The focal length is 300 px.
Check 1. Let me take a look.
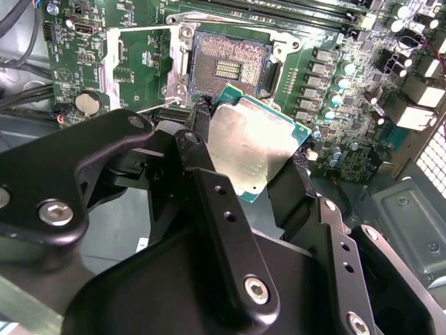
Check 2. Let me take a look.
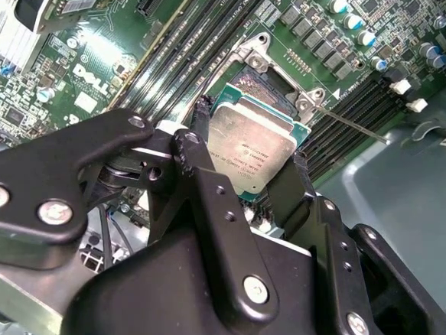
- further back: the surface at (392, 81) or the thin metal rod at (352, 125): The thin metal rod at (352, 125)
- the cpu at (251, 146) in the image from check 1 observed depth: 14.0 centimeters
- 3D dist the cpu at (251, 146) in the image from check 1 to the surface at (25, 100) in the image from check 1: 23.7 centimeters
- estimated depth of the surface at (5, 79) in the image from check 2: 20.9 centimeters
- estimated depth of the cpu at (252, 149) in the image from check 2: 14.2 centimeters
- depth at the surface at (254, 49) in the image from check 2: 19.4 centimeters
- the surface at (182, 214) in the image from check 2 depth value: 9.3 centimeters
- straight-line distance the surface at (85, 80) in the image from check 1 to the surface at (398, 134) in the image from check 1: 27.3 centimeters
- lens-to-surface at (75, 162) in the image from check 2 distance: 7.7 centimeters
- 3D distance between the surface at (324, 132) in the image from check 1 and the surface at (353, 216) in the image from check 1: 7.9 centimeters
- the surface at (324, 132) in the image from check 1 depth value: 27.2 centimeters
